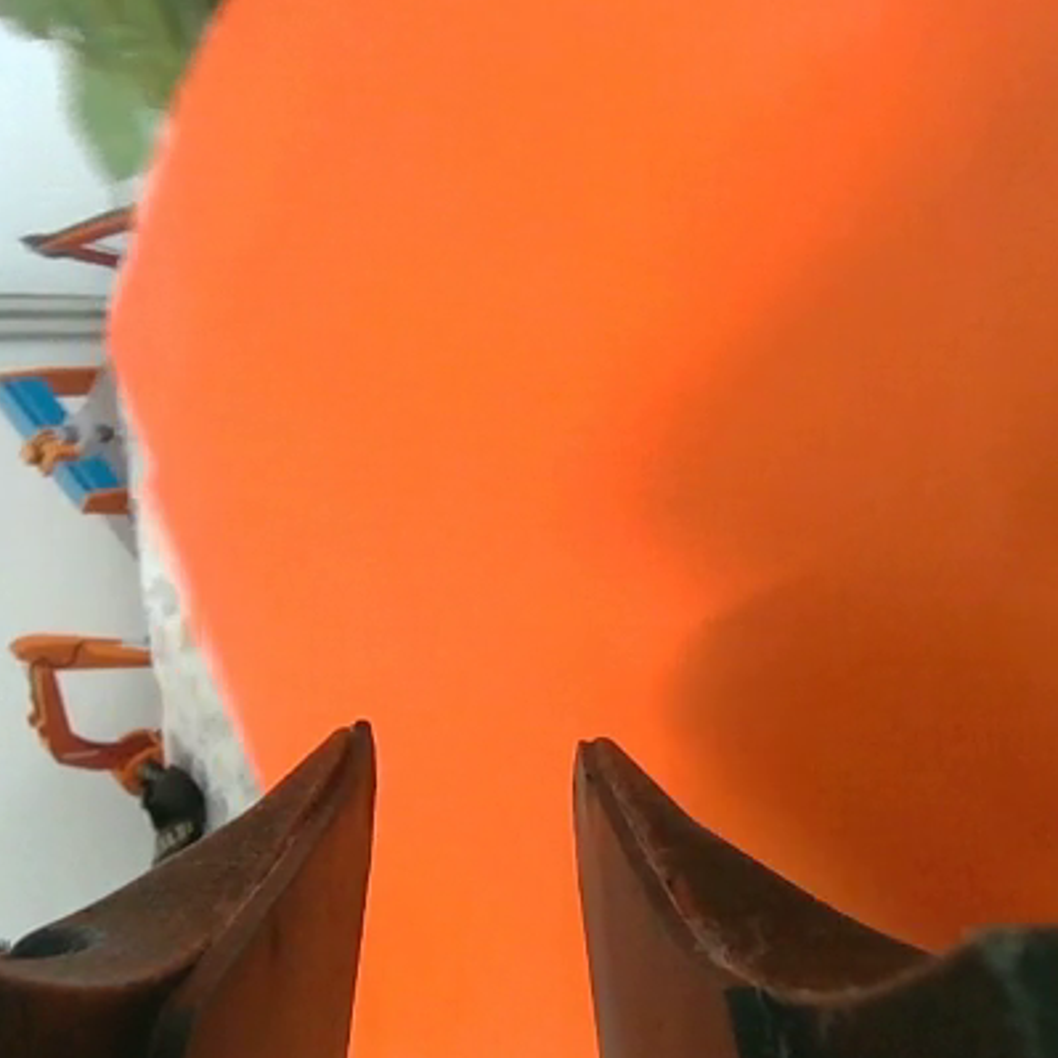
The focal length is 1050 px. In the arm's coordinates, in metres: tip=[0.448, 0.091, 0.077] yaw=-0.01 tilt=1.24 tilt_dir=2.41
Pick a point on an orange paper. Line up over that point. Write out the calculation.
Orange paper: at (743, 388)
Going straight down, the gripper lands at: (728, 719)
Gap right in the picture ≈ -0.001 m
Gap up in the picture ≈ 0.053 m
Picture right, in the arm's axes = (cos(yaw), sin(yaw)) = (cos(-0.01), sin(-0.01)) = (1.000, -0.010)
Picture up, in the arm's axes = (-sin(yaw), cos(yaw)) = (0.010, 1.000)
Move = gap right · picture right + gap up · picture up = -0.001 · (1.000, -0.010) + 0.053 · (0.010, 1.000) = (0.000, 0.053) m
New position = tip + move = (0.448, 0.091) + (0.000, 0.053) = (0.448, 0.144) m
Length of the move = √(0.000² + 0.053²) = 0.053 m
Lined up before the move (within 0.02 m)? 0.053 ≥ 0.02, so no
